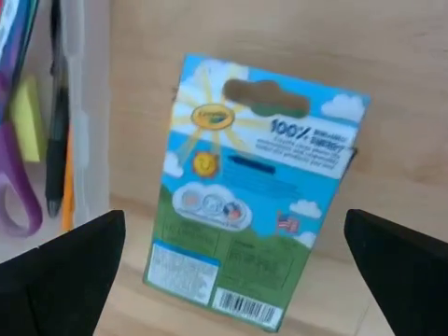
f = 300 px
- width (the green-blue packet): 7 centimetres
- sensor-to-green-blue packet distance: 12 centimetres
